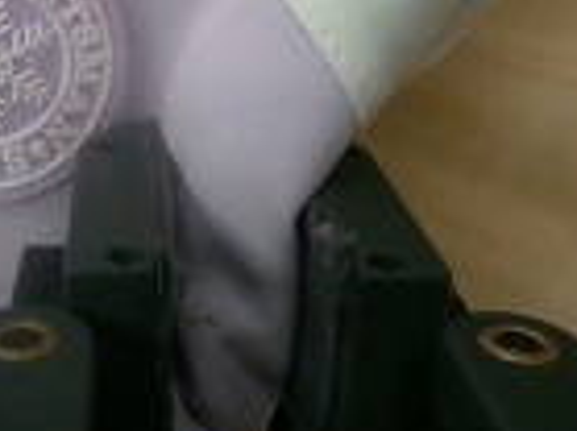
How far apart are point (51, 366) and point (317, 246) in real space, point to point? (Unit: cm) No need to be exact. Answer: The Euclidean distance from point (51, 366) to point (317, 246) measures 3cm.
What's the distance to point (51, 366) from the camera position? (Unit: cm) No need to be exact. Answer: In camera coordinates, point (51, 366) has a depth of 7cm.
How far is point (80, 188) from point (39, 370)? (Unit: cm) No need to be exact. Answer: The distance of point (80, 188) from point (39, 370) is about 2cm.
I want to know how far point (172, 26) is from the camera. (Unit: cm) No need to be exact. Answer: The camera is separated from point (172, 26) by 9cm.
